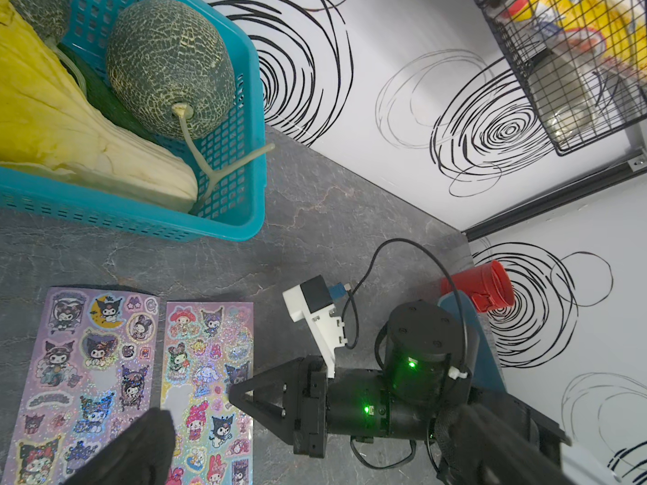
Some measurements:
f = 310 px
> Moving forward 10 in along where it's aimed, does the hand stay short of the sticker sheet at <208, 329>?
No
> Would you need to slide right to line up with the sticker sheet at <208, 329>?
No
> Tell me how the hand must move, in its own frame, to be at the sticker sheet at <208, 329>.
Left by 4.4 in / down by 5.3 in / forward by 7.6 in
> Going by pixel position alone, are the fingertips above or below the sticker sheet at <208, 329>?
Below
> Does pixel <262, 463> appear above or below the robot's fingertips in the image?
Below
